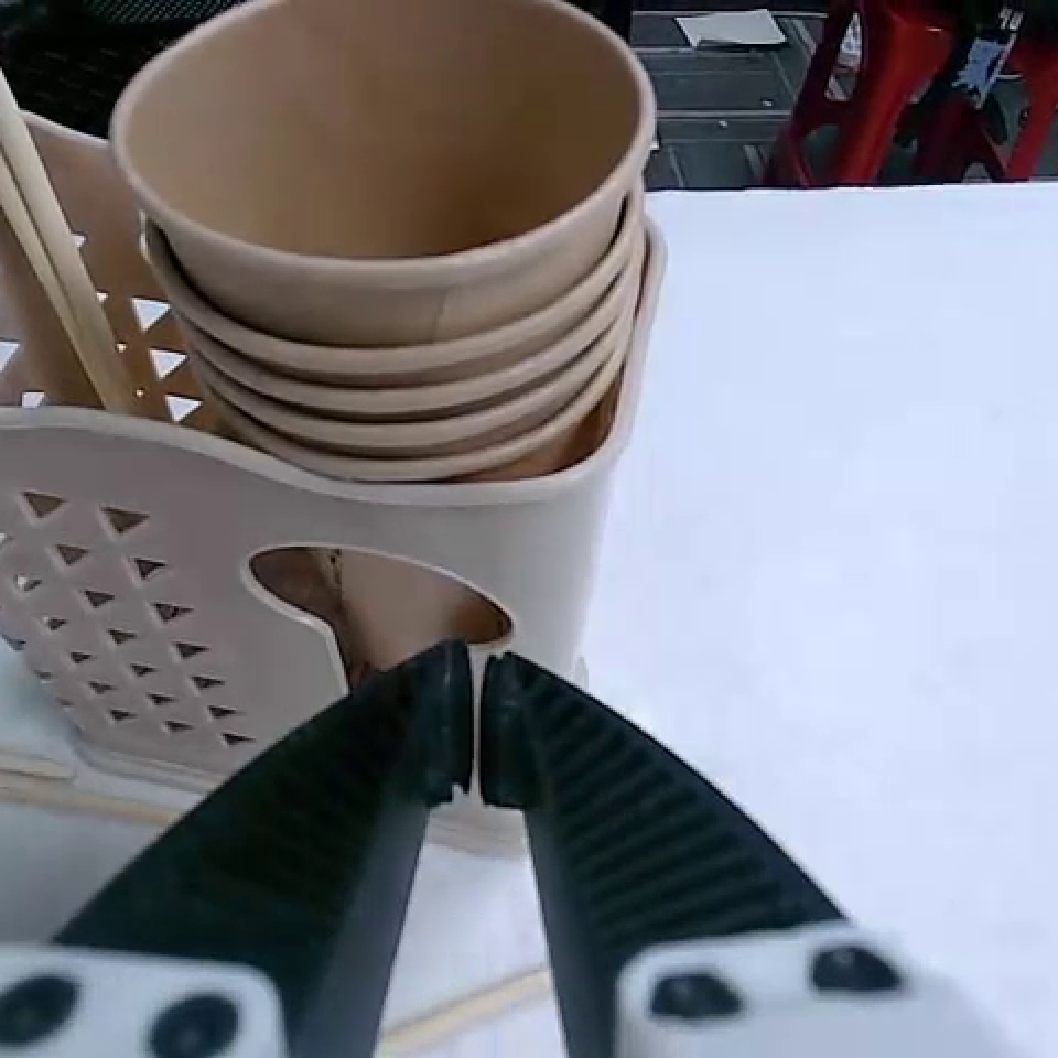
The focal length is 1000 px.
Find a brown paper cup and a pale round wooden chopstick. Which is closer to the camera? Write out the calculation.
Brown paper cup: at (360, 170), depth ≈ 17.2 cm
Pale round wooden chopstick: at (102, 364), depth ≈ 21.6 cm
Comparison: 17.2 < 21.6
Answer: brown paper cup
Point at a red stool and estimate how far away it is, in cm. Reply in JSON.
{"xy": [909, 38], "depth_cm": 111.7}
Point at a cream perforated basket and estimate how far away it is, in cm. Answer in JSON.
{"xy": [106, 534], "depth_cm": 18.2}
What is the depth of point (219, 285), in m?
0.134
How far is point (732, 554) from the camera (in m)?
0.329
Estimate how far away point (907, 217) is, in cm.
43.6
